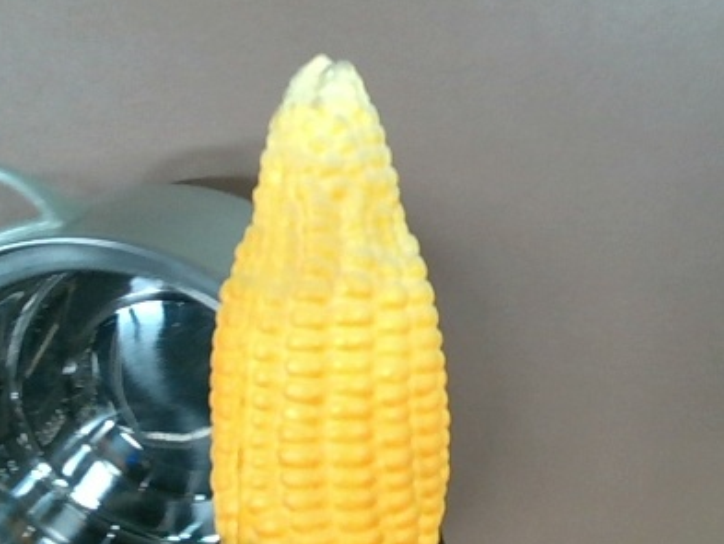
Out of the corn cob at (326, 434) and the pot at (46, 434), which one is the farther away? pot
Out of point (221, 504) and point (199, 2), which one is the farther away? point (199, 2)
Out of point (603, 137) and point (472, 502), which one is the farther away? point (472, 502)
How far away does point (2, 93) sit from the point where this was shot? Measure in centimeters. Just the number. 41.8
